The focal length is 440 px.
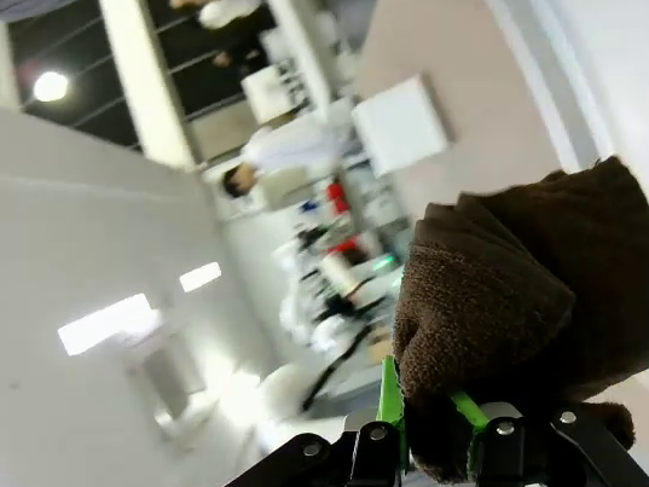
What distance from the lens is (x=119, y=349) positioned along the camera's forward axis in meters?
2.645

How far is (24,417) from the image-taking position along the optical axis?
158.6cm

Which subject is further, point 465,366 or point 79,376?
point 79,376

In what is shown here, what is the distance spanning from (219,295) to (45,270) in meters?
2.996

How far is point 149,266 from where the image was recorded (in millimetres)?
3664

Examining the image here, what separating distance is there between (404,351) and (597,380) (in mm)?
68

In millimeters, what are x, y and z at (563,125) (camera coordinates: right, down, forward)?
(162, -81, 263)

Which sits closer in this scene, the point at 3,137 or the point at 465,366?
the point at 465,366

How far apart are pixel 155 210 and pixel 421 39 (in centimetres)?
423.1

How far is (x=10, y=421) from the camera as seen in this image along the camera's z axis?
4.869ft

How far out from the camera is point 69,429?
183.8 centimetres

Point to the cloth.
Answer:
(529, 302)

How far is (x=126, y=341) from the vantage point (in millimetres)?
2767

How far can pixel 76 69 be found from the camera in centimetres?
593.0

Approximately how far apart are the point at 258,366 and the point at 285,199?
241.6 cm

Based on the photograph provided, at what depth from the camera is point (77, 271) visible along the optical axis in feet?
8.444

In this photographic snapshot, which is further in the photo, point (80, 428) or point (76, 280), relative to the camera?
point (76, 280)

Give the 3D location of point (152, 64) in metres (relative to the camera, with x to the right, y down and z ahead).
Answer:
(-2.635, -2.754, 6.061)
